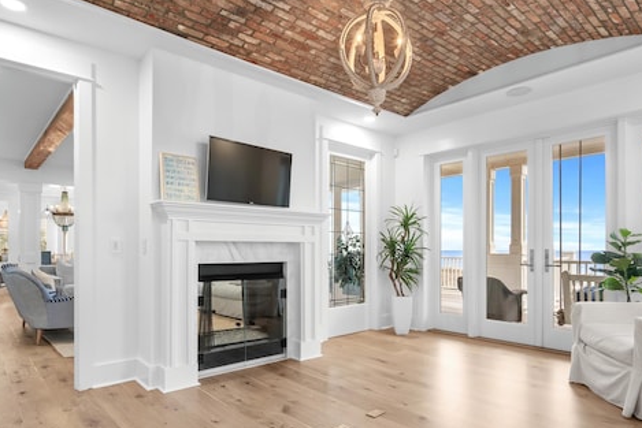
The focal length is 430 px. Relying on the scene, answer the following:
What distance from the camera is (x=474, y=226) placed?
535 centimetres

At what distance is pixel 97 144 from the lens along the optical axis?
339cm

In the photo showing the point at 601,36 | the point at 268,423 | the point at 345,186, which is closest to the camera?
the point at 268,423

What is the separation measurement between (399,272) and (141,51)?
3752 millimetres

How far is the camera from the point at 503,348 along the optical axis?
464 cm

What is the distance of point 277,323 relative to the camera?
4125 millimetres

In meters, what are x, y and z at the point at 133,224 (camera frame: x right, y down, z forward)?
(-1.57, 0.10, 3.52)

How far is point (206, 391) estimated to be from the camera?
3.16 m

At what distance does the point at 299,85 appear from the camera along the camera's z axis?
435 cm

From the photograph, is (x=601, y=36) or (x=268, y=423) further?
(x=601, y=36)

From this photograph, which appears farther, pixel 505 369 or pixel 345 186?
pixel 345 186

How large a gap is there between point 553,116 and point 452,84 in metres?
1.10

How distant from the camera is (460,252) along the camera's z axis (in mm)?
5459

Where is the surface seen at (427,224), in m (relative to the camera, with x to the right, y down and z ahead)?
(1.42, 0.16, 5.72)

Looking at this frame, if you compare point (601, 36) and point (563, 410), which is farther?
point (601, 36)

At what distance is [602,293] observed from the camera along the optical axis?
429 centimetres

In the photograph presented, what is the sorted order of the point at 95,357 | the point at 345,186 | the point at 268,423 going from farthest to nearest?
1. the point at 345,186
2. the point at 95,357
3. the point at 268,423

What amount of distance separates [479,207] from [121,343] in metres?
4.26

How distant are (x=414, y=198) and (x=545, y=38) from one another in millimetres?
2414

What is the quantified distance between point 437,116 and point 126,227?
12.3 ft

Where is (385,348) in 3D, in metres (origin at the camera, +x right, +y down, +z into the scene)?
(0.70, 1.47, 4.58)

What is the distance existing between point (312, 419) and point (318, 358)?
1470 millimetres

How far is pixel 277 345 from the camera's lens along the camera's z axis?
410 centimetres
